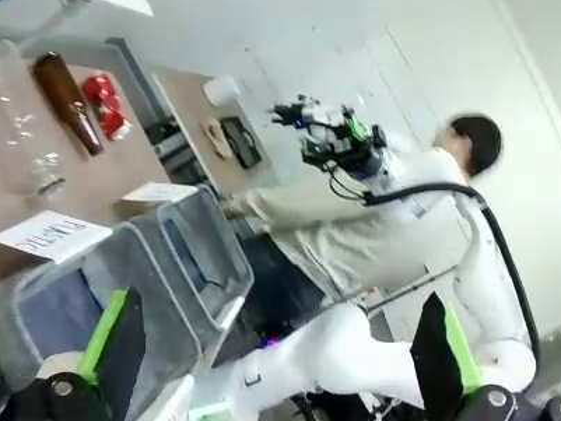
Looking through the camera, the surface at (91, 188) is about 88.5 centimetres away.
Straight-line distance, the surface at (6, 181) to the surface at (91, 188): 22.9 centimetres.
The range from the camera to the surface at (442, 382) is 12.2 centimetres.
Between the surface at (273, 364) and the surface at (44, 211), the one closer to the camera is the surface at (44, 211).
